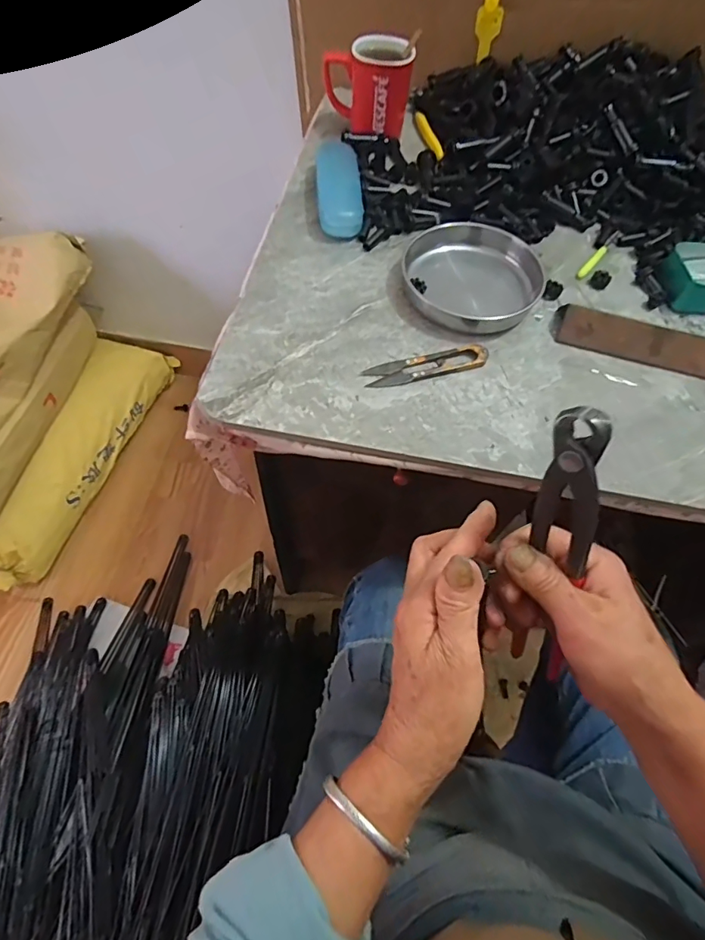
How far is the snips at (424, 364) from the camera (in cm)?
43.5
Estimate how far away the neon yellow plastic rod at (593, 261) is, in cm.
52.2
